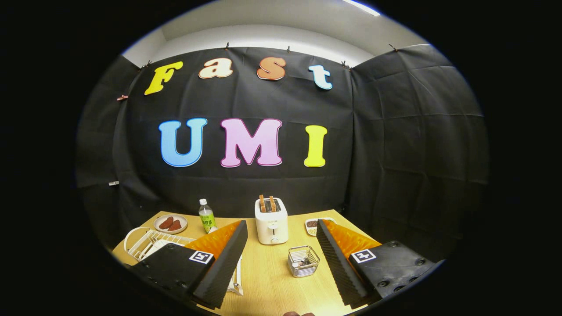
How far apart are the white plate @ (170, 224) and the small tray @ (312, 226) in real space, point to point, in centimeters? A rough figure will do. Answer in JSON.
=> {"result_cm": 71}
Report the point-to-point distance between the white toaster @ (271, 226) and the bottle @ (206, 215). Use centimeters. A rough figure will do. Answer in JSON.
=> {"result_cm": 26}
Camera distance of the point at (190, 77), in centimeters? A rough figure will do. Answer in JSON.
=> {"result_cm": 59}
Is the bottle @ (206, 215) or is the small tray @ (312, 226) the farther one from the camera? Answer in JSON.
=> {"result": "small tray"}
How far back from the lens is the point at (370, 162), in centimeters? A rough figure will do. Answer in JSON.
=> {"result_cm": 87}
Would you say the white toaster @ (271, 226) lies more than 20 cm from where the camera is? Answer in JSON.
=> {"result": true}
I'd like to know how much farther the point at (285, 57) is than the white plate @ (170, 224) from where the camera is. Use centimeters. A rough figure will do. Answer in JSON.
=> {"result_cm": 28}
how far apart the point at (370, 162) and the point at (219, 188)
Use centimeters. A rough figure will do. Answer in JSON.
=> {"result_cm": 97}
